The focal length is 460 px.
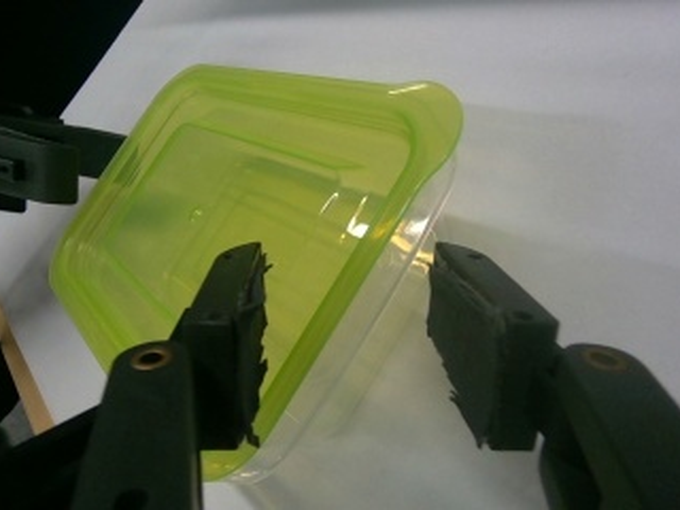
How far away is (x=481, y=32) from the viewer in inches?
7.35

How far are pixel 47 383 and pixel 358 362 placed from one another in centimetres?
19.5

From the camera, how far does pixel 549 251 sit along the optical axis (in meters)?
0.137

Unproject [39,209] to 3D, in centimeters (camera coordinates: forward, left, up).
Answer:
(35.1, 24.0, 3.6)

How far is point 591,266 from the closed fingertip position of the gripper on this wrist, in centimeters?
6.9

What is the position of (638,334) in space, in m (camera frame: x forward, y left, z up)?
(0.117, -0.072, -0.019)

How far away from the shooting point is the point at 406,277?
0.513 ft

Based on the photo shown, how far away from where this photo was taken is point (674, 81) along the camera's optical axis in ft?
0.455

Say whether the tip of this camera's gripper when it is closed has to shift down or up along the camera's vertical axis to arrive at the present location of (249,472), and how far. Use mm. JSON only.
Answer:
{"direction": "down", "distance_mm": 67}

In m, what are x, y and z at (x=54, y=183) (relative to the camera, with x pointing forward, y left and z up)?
(0.169, 0.109, 0.027)

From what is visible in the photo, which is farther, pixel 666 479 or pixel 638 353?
pixel 638 353

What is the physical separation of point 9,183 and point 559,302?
0.642ft

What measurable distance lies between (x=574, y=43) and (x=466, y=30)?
46mm

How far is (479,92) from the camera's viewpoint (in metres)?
0.175

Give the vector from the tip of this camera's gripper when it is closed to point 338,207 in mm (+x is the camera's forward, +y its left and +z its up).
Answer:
(58, 2, 24)

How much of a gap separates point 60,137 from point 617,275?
0.236 meters

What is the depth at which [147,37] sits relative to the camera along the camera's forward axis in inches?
15.06

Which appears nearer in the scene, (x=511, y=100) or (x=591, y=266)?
(x=591, y=266)

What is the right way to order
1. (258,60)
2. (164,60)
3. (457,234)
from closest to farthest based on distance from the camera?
1. (457,234)
2. (258,60)
3. (164,60)

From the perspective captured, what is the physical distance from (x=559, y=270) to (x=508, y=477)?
0.057m

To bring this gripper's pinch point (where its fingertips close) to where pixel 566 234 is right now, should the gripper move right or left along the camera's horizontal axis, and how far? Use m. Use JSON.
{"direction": "right", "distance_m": 0.063}

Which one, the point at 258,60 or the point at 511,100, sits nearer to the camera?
the point at 511,100

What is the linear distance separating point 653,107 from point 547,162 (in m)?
0.031

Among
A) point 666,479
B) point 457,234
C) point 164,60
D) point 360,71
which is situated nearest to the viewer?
point 666,479

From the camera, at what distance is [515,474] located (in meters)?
0.117

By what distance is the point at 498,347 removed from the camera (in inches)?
2.84

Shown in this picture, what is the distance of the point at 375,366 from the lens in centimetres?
14.9
